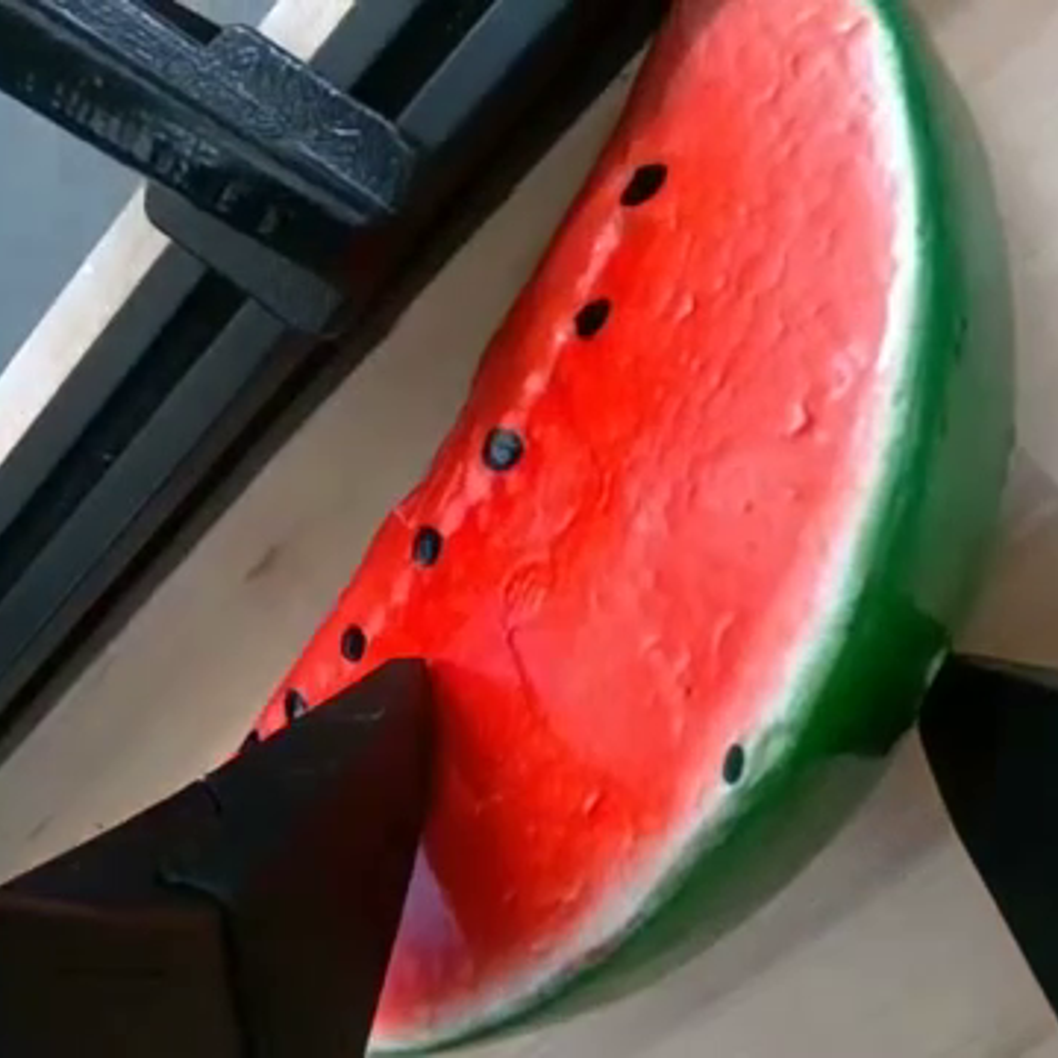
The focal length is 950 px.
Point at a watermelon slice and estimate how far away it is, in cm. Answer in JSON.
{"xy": [721, 501], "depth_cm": 8.7}
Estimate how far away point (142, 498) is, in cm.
13.5
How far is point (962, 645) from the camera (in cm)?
10.9
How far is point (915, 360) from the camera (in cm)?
7.9
